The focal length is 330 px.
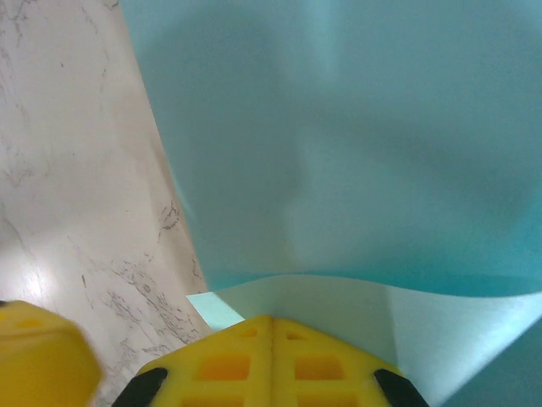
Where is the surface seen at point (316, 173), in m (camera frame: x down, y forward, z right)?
(-0.007, 0.073, 0.010)

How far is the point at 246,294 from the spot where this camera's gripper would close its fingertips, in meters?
0.013

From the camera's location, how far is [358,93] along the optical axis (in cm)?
6.2

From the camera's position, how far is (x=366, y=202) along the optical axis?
0.066m

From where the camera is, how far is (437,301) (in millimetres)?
60

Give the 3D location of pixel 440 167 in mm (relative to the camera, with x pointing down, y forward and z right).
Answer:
(-7, 56, 29)

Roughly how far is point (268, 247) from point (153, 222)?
5.7 centimetres

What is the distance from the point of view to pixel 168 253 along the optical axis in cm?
12.3

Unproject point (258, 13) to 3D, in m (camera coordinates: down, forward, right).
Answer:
(-0.042, 0.072, -0.003)

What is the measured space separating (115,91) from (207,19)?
55 mm

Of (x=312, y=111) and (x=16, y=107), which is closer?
(x=312, y=111)

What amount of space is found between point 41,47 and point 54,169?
0.062 meters

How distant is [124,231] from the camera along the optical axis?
14.2cm

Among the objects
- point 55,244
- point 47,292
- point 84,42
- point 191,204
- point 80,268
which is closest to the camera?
point 191,204

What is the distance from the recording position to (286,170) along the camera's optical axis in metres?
0.078

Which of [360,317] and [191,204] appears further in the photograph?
[191,204]

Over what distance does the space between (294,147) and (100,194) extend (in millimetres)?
112

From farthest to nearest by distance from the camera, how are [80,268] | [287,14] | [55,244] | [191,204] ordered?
[55,244], [80,268], [191,204], [287,14]

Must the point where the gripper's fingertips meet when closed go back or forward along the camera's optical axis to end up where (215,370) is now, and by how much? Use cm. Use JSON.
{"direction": "back", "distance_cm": 2.1}

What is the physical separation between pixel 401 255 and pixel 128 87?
10.2 centimetres

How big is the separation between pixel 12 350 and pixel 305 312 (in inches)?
2.38

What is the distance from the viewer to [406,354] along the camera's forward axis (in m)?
0.067

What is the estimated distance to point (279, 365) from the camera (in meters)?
0.065

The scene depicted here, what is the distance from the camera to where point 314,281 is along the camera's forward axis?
79 mm

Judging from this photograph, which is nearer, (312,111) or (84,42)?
(312,111)

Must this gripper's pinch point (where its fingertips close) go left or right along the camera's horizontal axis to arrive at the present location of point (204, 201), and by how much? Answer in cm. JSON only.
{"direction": "left", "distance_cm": 2.1}

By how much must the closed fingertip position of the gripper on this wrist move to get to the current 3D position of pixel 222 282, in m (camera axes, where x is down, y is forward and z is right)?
(-0.012, 0.012, -0.016)
